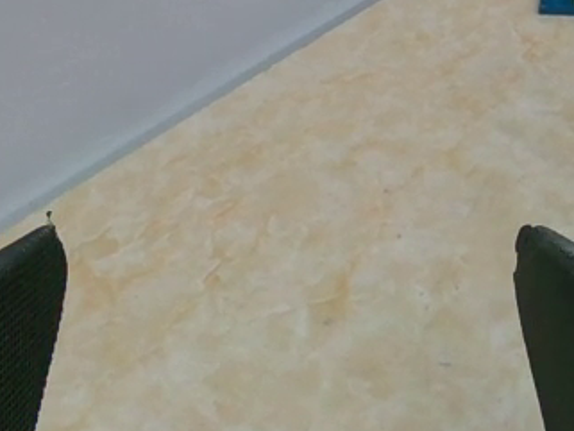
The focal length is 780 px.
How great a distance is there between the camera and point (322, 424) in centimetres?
48.4

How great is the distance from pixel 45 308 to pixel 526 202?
1.598 feet

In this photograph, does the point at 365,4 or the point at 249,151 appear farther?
the point at 365,4

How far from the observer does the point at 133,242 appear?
61.7cm

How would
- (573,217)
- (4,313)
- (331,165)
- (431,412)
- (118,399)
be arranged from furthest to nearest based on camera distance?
(331,165), (573,217), (118,399), (431,412), (4,313)

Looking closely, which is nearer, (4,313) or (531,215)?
(4,313)

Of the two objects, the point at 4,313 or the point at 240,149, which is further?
the point at 240,149

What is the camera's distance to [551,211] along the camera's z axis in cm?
56.2

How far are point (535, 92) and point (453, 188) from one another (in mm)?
132

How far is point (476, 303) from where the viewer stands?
1.713ft

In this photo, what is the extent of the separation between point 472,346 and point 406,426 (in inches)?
2.74

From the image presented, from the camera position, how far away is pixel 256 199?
2.052 feet

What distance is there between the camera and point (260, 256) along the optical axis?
583 mm

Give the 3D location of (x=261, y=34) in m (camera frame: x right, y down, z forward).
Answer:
(-0.025, -0.179, 0.751)

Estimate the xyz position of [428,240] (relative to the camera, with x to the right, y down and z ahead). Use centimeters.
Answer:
(10.2, 1.7, 56.6)

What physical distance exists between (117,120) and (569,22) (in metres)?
0.43

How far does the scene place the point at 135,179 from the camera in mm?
668

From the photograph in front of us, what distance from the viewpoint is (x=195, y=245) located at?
602 mm

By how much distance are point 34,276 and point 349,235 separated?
0.46 metres

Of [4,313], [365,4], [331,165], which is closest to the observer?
[4,313]

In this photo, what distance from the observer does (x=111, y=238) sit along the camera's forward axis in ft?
2.04

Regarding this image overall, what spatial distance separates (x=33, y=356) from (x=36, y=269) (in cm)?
1.5

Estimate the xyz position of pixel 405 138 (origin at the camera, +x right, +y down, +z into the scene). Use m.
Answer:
(0.098, -0.065, 0.641)
